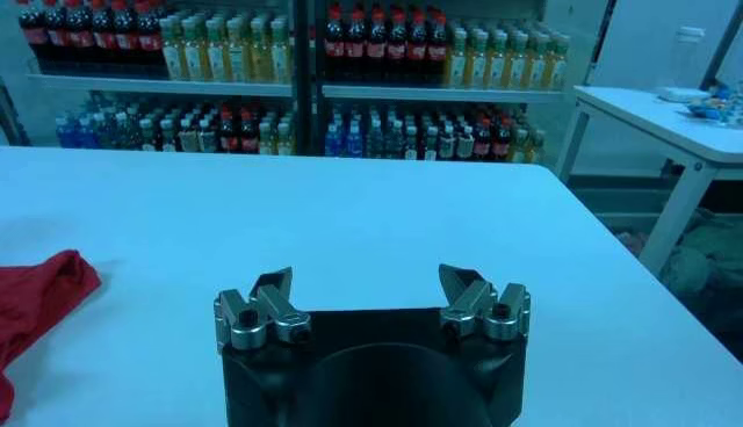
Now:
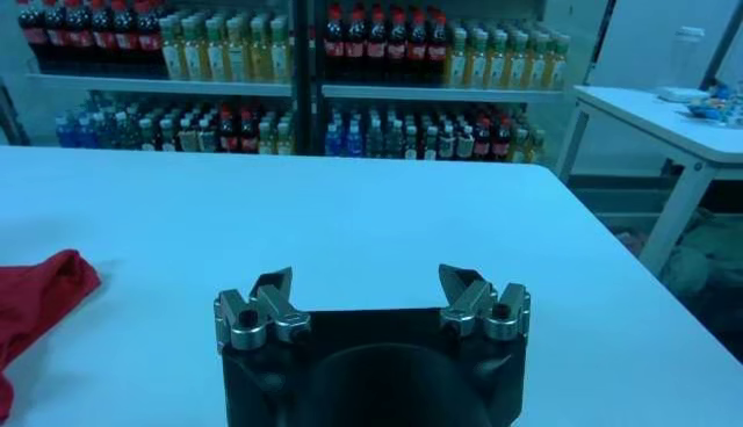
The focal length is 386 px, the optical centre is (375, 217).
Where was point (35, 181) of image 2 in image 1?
[65, 211]
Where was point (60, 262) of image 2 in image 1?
on the gripper
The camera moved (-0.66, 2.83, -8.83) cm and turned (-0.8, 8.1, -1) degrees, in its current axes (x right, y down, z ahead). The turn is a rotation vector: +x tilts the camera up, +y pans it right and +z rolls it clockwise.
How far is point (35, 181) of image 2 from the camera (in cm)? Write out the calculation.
In image 1: (65, 211)
Lens distortion: small
Without the rotation = (65, 211) rotated by (0.8, -8.1, 1) degrees = (-37, 198)
Disparity in x = -37 - 35 = -72 px
Pixels from centre = -37 - 375 = -412 px
Depth = (focal length × move right - pixels from centre × move ahead) / disparity = (386 × (-0.66) - (-412) × (-8.83)) / (-72) = (-254.76 - 3637.96) / (-72) = -3892.72 / (-72) = 54.1 cm
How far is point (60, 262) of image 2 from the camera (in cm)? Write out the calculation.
In image 1: it moves with the camera, so can't triangulate
Estimated depth ≈ 34.4 cm
